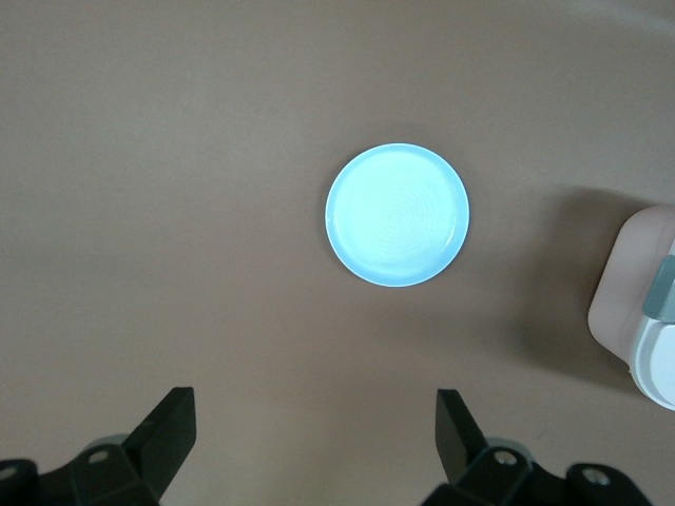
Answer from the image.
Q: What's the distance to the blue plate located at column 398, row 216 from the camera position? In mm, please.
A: 543
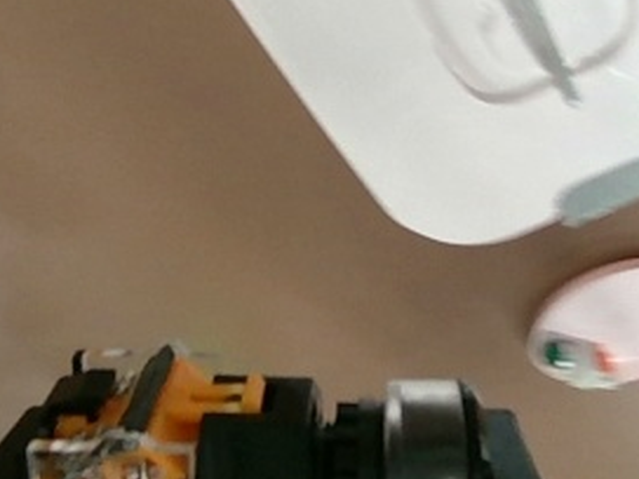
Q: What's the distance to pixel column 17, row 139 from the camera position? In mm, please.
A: 647
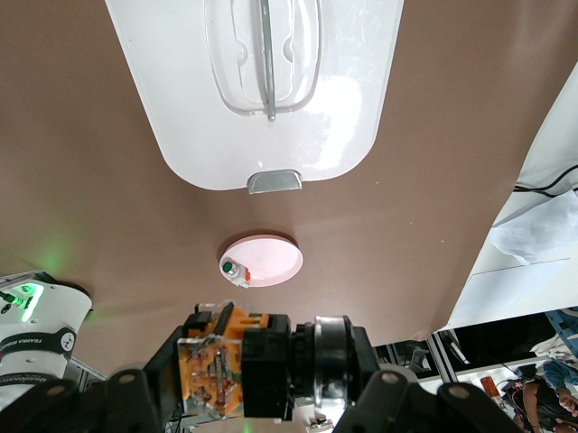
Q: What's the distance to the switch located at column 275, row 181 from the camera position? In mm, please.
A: 411
